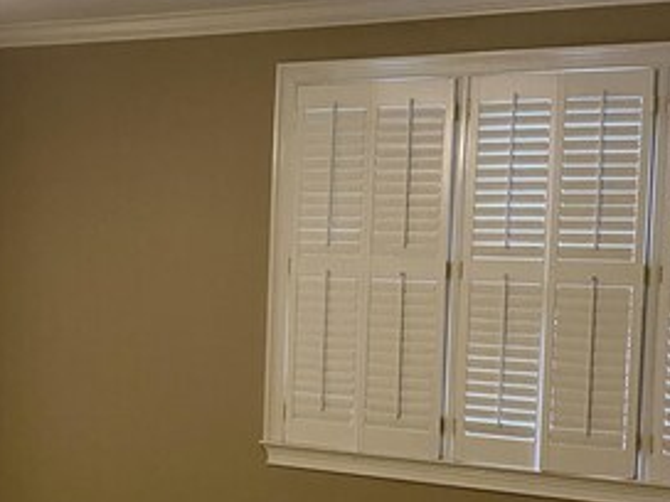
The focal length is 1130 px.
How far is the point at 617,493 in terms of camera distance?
13.2 ft

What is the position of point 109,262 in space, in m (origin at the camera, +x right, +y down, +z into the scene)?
(-0.97, 0.05, 4.79)

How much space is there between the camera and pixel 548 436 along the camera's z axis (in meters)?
4.11

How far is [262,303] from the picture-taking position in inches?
179

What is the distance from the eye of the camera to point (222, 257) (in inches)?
182

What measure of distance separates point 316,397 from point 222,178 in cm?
97

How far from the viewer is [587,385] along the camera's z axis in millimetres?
4064

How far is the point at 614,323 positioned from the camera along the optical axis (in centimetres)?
403

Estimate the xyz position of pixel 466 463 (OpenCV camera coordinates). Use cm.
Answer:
(48, 79, 422)

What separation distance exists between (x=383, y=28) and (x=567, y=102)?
769 mm

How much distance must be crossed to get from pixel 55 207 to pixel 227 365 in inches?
42.3

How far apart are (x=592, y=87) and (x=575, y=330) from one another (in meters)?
0.85

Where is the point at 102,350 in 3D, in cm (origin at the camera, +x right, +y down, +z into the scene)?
(-101, 43, 481)

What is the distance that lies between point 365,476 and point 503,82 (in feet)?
5.13

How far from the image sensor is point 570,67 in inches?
162

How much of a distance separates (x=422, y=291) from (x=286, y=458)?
87 cm

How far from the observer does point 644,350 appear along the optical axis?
157 inches

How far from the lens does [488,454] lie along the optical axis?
13.7ft
